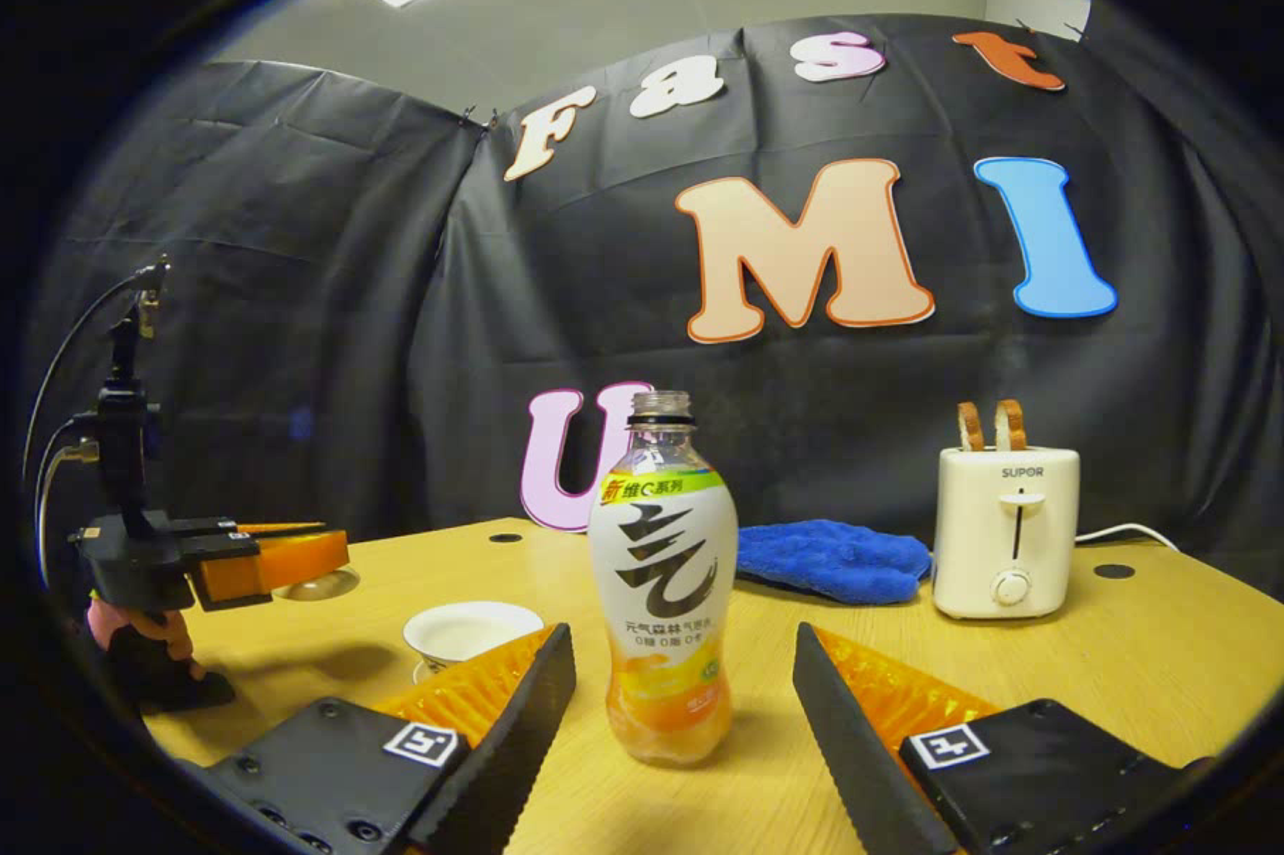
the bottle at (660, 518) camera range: 7 in
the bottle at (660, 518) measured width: 2 in
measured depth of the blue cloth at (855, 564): 18 in
